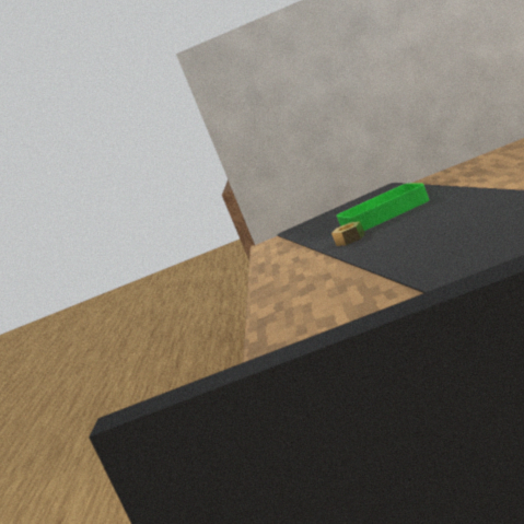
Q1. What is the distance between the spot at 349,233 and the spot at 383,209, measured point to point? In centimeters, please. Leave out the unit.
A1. 8.2

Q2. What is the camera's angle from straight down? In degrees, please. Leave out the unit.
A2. 78

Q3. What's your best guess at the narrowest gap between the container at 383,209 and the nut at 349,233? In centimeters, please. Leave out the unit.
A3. 0.7

